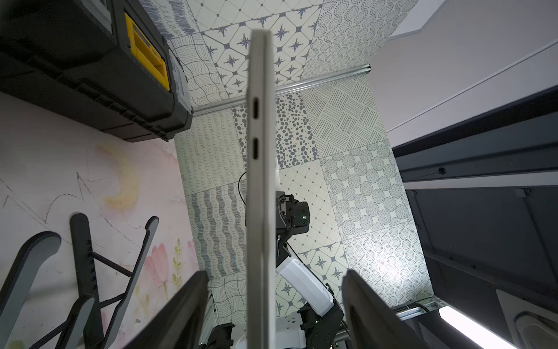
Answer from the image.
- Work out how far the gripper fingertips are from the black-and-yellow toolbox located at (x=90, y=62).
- 34.7 cm.
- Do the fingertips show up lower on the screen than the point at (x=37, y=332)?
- No.
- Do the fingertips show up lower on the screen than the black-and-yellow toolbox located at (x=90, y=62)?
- Yes.
